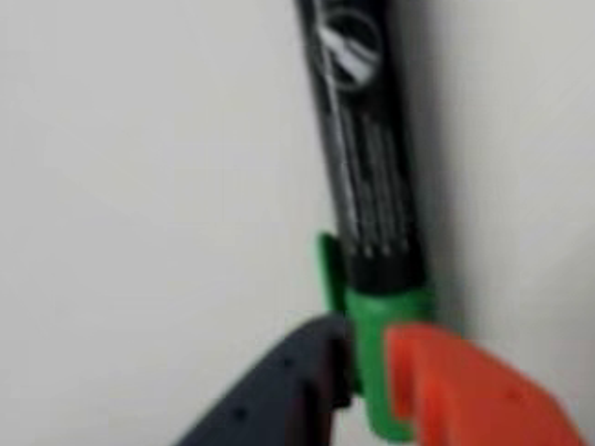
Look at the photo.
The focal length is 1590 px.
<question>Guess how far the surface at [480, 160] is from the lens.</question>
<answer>6.0 inches</answer>
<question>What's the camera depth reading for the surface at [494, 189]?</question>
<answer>6.0 inches</answer>
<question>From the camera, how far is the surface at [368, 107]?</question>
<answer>5.5 inches</answer>
